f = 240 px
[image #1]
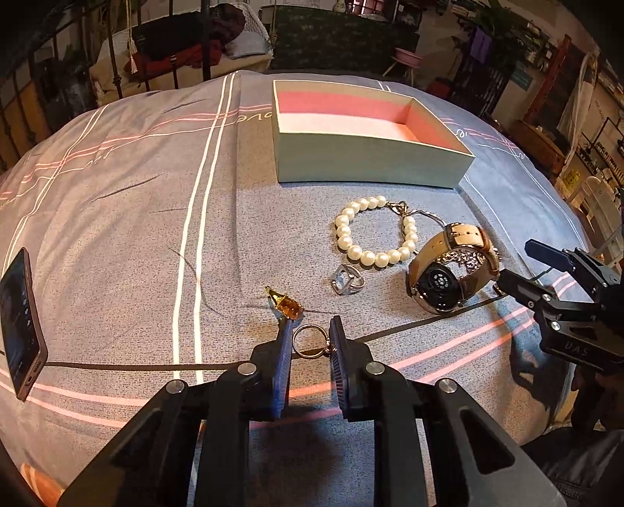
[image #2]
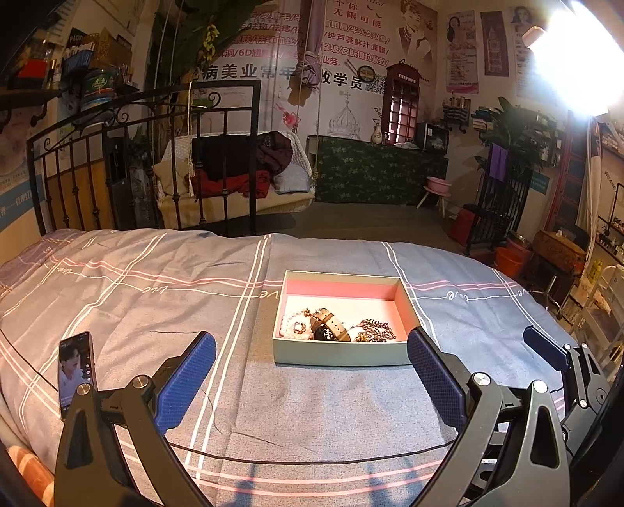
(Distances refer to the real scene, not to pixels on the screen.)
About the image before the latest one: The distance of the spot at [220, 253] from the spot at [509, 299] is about 24 cm.
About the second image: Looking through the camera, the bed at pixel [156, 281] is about 42 cm away.
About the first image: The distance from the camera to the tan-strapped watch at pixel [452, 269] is 17 cm.
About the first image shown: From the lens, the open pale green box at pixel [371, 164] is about 19 cm away.
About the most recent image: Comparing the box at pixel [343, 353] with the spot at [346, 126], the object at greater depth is the spot at [346, 126].
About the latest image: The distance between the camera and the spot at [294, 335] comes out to 34 cm.
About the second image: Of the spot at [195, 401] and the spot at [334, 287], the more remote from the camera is the spot at [334, 287].
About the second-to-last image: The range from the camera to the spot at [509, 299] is 15 cm.
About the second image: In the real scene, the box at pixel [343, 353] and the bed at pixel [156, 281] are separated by 39 cm, point to point.
